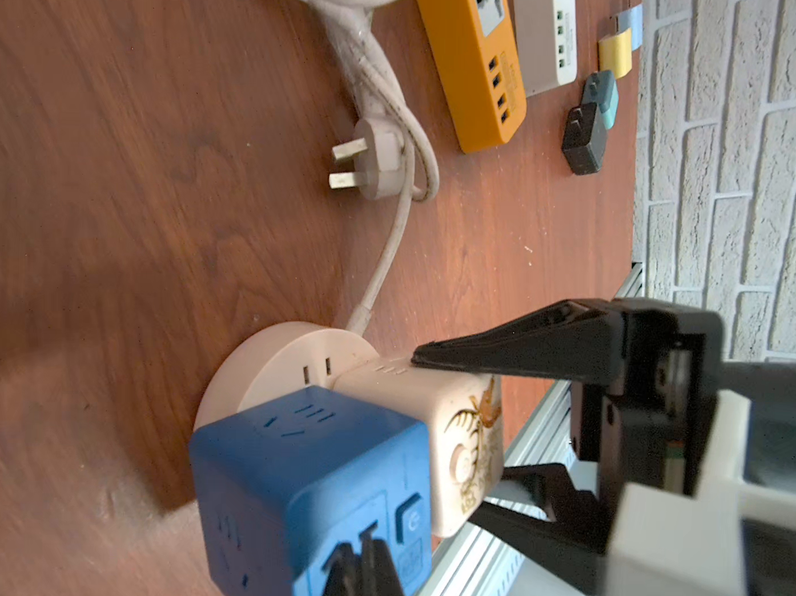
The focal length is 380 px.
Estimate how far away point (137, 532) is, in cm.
15.3
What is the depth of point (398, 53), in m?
0.221
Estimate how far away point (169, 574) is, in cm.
16.4
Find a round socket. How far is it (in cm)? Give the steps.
Position in the image: (281, 361)
Opposite edges: (207, 386), (361, 336)
Apparent size = sqrt((361 - 207)^2 + (386 - 336)^2) = 162 px
Real size: about 7.1 cm
Depth = focal length * real size / apparent size = 380 * 7.1 / 162 = 16.7 cm
